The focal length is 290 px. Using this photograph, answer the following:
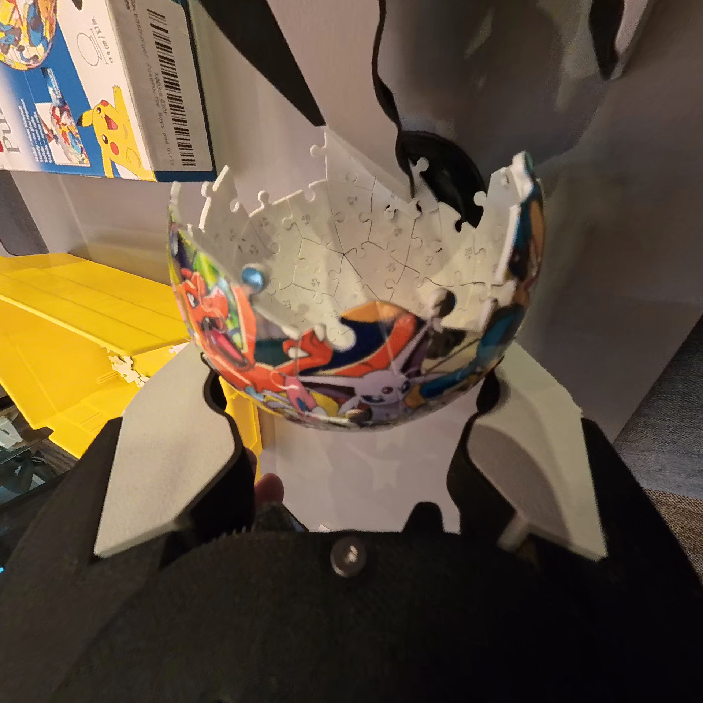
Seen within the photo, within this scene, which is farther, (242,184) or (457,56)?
(242,184)

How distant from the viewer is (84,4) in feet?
0.46

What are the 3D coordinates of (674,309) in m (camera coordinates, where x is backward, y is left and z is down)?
(-0.137, -0.151, -0.020)

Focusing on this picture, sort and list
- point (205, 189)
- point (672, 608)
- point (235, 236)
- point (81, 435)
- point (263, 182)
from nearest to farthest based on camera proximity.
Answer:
point (672, 608), point (205, 189), point (235, 236), point (263, 182), point (81, 435)

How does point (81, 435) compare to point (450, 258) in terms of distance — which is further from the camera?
point (81, 435)

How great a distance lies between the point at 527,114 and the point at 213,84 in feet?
0.58

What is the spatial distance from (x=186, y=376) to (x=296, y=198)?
0.11 m

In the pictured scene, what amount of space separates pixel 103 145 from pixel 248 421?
0.22m

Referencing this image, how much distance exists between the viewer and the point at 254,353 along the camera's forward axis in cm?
6.6

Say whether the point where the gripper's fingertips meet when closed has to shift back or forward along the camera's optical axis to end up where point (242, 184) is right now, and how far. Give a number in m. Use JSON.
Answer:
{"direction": "forward", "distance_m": 0.060}

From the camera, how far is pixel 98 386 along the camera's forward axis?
408 mm

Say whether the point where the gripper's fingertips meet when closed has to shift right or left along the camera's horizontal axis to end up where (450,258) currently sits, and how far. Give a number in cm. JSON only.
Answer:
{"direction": "right", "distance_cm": 5.1}

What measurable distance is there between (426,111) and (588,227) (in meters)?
0.10

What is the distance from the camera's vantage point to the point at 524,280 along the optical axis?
2.66 inches

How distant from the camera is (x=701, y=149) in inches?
4.44

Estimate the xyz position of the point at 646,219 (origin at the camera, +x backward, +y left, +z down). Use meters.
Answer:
(-0.128, -0.128, -0.057)

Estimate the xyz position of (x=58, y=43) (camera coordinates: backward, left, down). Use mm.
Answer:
(-154, 153, -161)

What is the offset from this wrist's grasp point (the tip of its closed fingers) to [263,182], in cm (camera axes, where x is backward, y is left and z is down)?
(-5.3, 5.9, -10.2)

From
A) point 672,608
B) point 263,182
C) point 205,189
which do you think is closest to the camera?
point 672,608

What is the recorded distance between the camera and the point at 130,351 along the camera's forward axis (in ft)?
0.56

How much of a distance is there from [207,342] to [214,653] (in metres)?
0.06

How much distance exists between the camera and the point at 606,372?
0.16 meters

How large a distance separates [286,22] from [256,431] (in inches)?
11.64

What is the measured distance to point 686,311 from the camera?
0.14 m

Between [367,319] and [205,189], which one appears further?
[205,189]

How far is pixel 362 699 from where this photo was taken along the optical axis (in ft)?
0.12

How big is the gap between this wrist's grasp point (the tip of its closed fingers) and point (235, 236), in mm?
70
